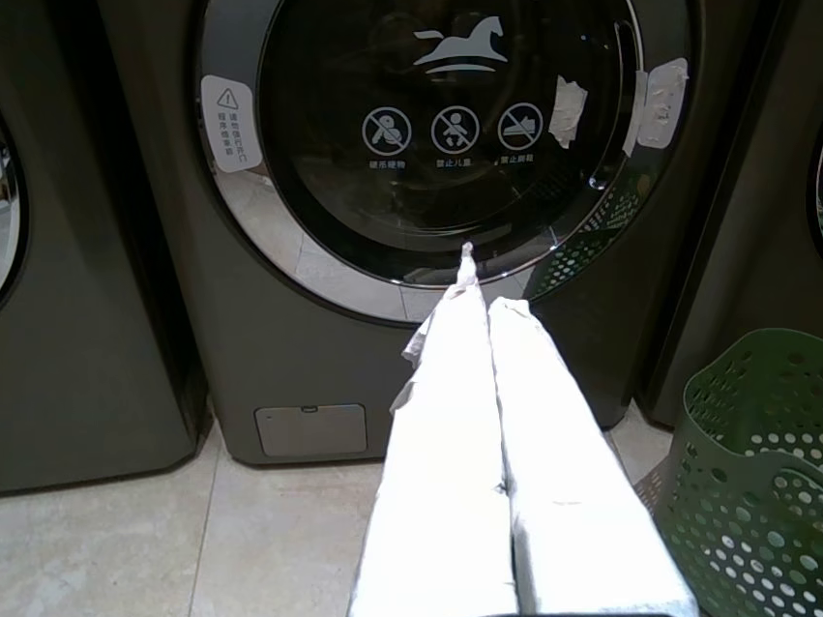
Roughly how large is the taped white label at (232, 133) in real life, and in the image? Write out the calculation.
Real size ≈ 9.1 cm
Edge pixels: (223, 78), (238, 170)
Size in pixels = √((238 - 223)² + (170 - 78)²) = 93 px
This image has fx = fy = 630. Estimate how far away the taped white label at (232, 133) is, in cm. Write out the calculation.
Distance from the camera = focal length · real size / size in pixels = 630 · 9.1 / 93 = 61.6 cm
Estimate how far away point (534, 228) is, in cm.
79.0
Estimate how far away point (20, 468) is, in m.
0.900
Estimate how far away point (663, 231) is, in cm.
81.7
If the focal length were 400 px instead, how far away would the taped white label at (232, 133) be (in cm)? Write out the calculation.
Distance from the camera = focal length · real size / size in pixels = 400 · 9.1 / 93 = 39.1 cm
